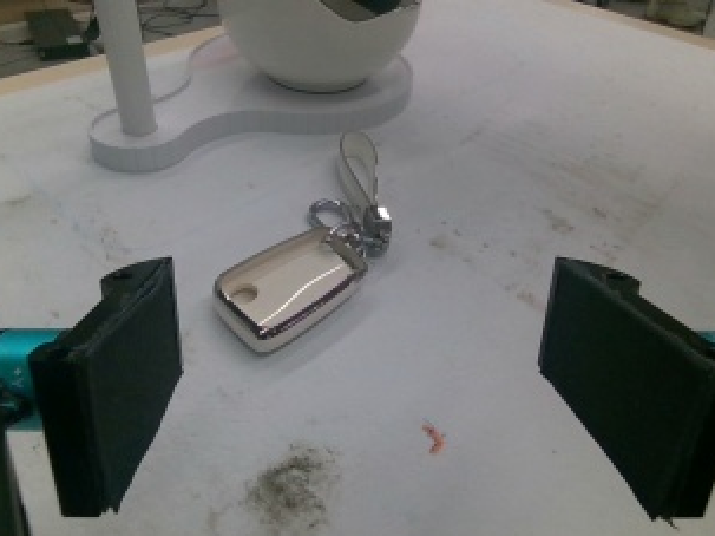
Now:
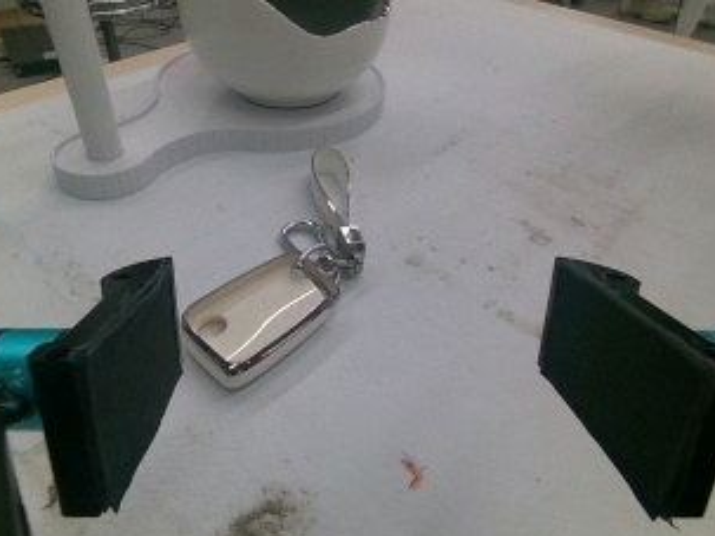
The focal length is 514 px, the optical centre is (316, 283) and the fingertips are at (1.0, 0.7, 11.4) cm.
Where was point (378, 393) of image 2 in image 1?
[402, 363]
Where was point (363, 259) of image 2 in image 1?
[389, 238]
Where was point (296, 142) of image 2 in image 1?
[324, 126]
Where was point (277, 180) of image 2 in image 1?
[306, 161]
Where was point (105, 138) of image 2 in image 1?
[140, 113]
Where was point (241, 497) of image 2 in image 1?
[270, 452]
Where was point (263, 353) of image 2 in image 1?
[292, 320]
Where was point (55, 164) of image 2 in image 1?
[92, 136]
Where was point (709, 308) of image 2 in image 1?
out of view
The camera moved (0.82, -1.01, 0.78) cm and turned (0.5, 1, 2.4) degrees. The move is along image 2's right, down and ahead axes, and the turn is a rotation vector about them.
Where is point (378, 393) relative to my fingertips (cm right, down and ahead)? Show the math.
In image 1: (402, 363)
Lens distortion: small
Corrected for the turn = (402, 363) rotated by (-0.5, -1, -2.4) degrees = (396, 364)
Shift in y = 364 - 393 = -29 px
Pixels from centre = 364 - 283 = 81 px
Depth = (focal length * move down - pixels from centre * move ahead) / shift = (514 * (-1.01) - 81 * 0.78) / (-29) = (-519.14 - 63.18) / (-29) = -582.32 / (-29) = 20.1 cm
Right of the camera = (x - centre x) * depth / focal length = (378 - 316) * 20.1 / 514 = 2.4 cm
Down from the camera = (y - centre y) * depth / focal length = (393 - 283) * 20.1 / 514 = 4.3 cm
Offset = (right, down, depth) - fingertips = (2.4, 4.3, 20.1) - (1.0, 0.7, 11.4) = (1.4, 3.6, 8.7) cm
Between the fingers? no
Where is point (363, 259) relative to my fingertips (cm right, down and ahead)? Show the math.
In image 1: (389, 238)
Lens distortion: small
Corrected for the turn = (389, 238) rotated by (-0.5, -1, -2.4) degrees = (378, 240)
Shift in y = 240 - 259 = -19 px
Pixels from centre = 240 - 283 = -43 px
Depth = (focal length * move down - pixels from centre * move ahead) / shift = (514 * (-1.01) - (-43) * 0.78) / (-19) = (-519.14 - (-33.54)) / (-19) = -485.6 / (-19) = 25.6 cm
Right of the camera = (x - centre x) * depth / focal length = (363 - 316) * 25.6 / 514 = 2.3 cm
Down from the camera = (y - centre y) * depth / focal length = (259 - 283) * 25.6 / 514 = -1.2 cm
Offset = (right, down, depth) - fingertips = (2.3, -1.2, 25.6) - (1.0, 0.7, 11.4) = (1.3, -1.9, 14.2) cm
Between the fingers? no
